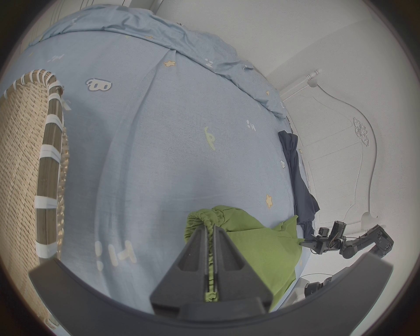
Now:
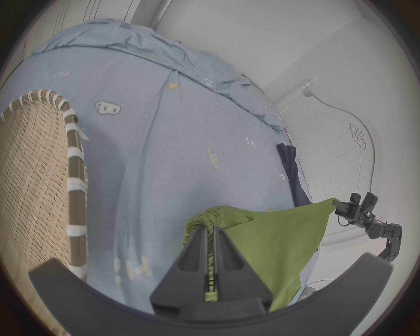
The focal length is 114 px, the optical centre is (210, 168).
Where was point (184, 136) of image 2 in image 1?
[178, 113]
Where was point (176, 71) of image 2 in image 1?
[174, 50]
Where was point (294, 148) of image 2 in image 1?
[296, 136]
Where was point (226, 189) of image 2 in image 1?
[222, 171]
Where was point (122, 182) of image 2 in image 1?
[107, 159]
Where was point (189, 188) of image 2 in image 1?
[181, 167]
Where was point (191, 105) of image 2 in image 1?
[188, 83]
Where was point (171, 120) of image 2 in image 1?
[165, 96]
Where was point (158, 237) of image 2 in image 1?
[144, 220]
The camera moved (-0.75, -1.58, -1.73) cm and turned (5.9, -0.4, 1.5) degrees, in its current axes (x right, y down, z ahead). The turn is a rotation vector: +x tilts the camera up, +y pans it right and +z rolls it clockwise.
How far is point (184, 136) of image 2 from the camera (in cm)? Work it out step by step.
Same point in image 1: (178, 113)
Lens distortion: too large to triangulate
Depth ~ 22.0 cm
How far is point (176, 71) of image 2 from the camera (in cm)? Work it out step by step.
Same point in image 1: (174, 50)
Lens distortion: too large to triangulate
Depth ~ 31.3 cm
